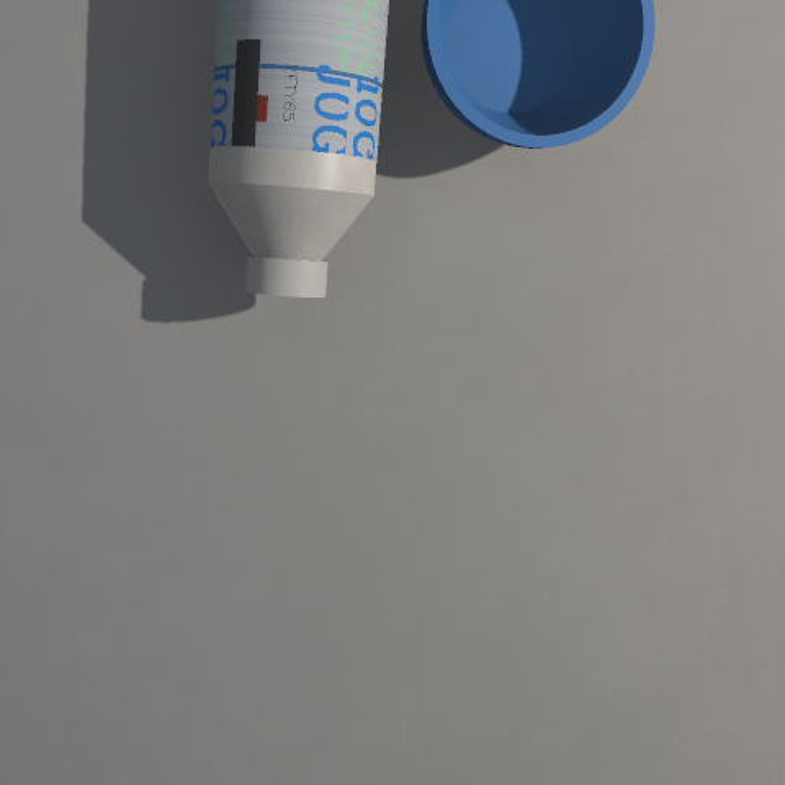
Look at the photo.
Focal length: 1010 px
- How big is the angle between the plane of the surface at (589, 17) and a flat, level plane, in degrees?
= 60
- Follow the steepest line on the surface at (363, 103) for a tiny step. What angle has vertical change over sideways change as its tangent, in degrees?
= 45
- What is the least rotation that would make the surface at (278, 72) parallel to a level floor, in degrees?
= 18
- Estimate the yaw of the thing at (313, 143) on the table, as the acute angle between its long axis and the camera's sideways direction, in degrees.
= 85
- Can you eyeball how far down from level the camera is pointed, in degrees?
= 76
